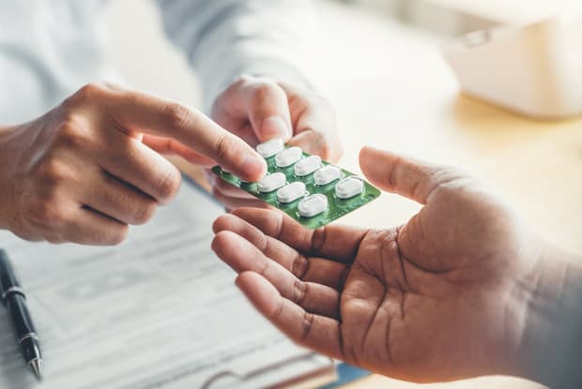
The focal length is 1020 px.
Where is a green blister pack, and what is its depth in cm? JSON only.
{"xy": [304, 186], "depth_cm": 53.0}
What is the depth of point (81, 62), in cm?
79.1
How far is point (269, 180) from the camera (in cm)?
53.2
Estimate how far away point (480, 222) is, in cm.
49.5
